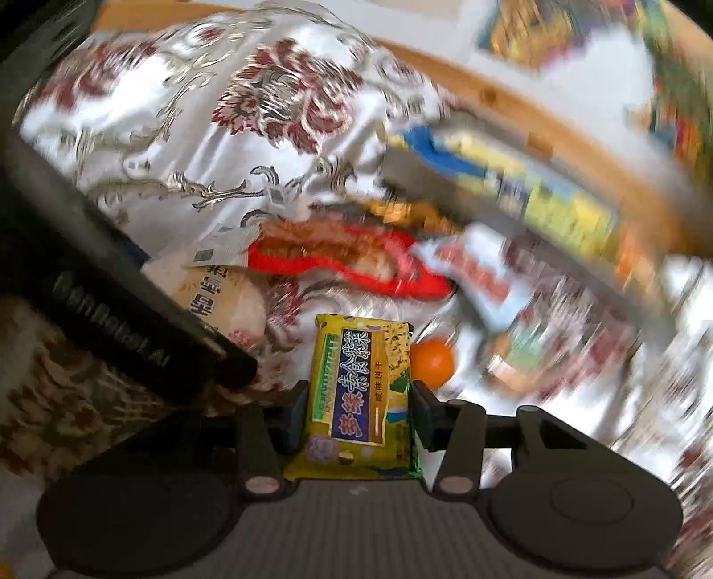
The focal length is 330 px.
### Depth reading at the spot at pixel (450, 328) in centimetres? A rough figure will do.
23cm.

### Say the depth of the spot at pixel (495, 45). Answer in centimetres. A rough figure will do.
42cm.

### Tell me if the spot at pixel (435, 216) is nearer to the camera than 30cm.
Yes.

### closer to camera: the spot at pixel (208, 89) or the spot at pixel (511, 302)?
The spot at pixel (511, 302).

